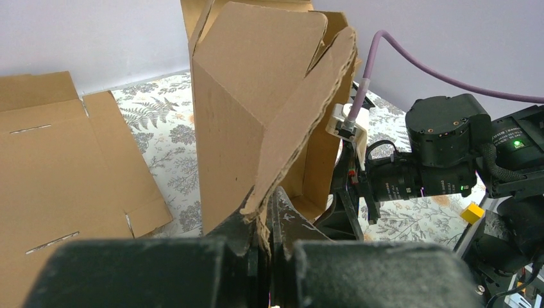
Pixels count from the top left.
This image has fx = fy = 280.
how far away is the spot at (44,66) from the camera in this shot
20.7 in or so.
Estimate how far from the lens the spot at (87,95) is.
Approximately 22.1 in.
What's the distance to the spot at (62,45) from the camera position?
That's 20.6 in.
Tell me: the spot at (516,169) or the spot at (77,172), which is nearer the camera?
The spot at (516,169) is nearer the lens.
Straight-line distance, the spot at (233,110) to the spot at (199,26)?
Roughly 5.6 in.
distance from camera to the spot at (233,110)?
Maybe 6.6 in.
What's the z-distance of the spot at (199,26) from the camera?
Around 10.3 in.
